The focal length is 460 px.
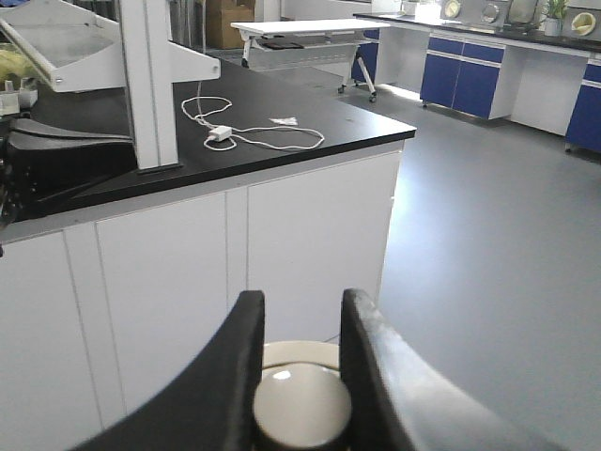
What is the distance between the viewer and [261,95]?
1620mm

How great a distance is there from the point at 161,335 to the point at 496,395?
1.060 metres

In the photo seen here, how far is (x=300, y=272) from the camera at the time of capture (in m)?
1.302

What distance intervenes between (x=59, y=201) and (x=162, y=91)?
66.1cm

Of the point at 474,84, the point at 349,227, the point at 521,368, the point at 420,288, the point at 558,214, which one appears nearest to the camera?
the point at 349,227

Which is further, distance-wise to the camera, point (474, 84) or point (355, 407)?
point (474, 84)

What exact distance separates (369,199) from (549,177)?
7.577 feet

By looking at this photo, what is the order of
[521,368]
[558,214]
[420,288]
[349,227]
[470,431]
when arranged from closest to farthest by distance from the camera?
1. [470,431]
2. [349,227]
3. [521,368]
4. [420,288]
5. [558,214]

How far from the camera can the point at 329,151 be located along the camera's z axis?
3.852ft

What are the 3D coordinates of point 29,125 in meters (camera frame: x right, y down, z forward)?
(-0.169, -0.053, 0.297)

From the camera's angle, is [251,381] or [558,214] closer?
[251,381]

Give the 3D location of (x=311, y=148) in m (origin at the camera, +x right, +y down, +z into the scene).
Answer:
(0.033, -0.150, 1.146)

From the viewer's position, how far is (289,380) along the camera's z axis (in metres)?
0.092

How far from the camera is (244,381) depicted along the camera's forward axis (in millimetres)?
78

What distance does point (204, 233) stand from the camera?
1.054m

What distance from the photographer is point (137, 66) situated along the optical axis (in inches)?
33.88

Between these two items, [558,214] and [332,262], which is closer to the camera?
[332,262]

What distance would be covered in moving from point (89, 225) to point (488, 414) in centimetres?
92.2

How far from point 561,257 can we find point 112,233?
2.070 meters

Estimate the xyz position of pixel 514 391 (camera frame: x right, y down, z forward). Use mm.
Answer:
(689, 578, 1498)

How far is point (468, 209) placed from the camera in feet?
8.726

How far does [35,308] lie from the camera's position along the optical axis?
900 mm

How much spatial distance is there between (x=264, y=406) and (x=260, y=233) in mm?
1074
